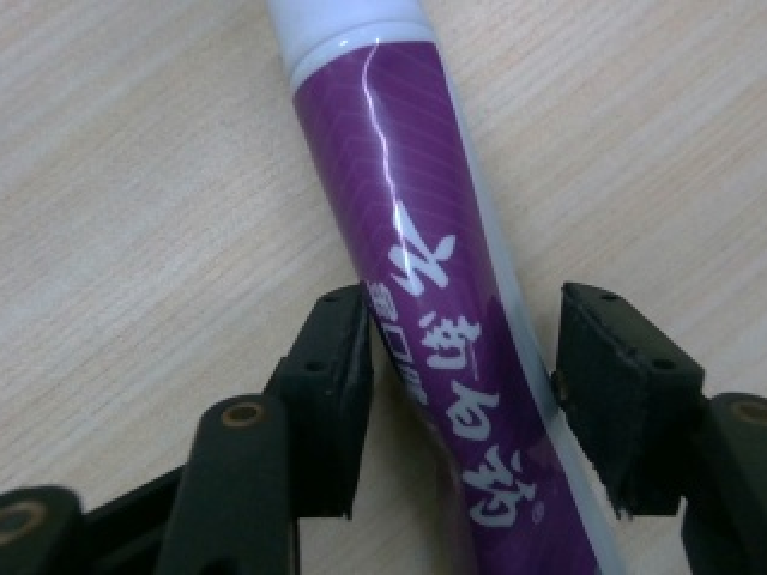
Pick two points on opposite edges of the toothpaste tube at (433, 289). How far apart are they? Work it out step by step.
Real size ≈ 2.3 cm
Edges: (372, 311), (510, 263)
Size in pixels = √((510 − 372)² + (311 − 263)²) = 146 px
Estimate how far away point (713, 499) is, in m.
0.062
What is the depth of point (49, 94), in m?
0.105
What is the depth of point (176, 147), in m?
0.107
